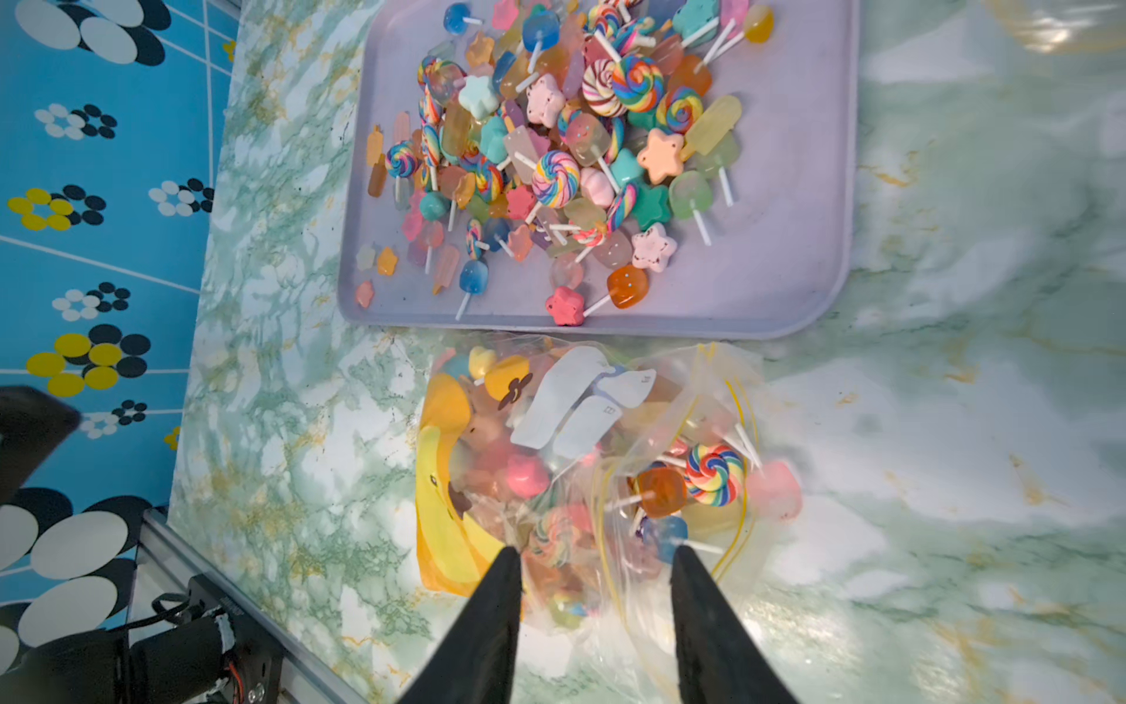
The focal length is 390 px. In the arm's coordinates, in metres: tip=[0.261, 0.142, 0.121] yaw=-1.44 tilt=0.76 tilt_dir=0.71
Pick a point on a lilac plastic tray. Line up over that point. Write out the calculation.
Lilac plastic tray: at (748, 287)
Going straight down, the gripper lands at: (679, 498)
Error right in the picture: about 0.030 m
Error up in the picture: about 0.091 m
Picture right, in the arm's axes = (cos(yaw), sin(yaw)) = (cos(-1.44), sin(-1.44)) = (0.130, -0.991)
Picture up, in the arm's axes = (-sin(yaw), cos(yaw)) = (0.991, 0.130)
Move = error right * picture right + error up * picture up = 0.030 * (0.130, -0.991) + 0.091 * (0.991, 0.130) = (0.094, -0.018) m
Goal = tip + move = (0.261, 0.142) + (0.094, -0.018) = (0.355, 0.124) m
Distance to move = sqrt(0.094^2 + (-0.018)^2) = 0.096 m
Lined up already (within 0.02 m)? 0.096 >= 0.02, so no
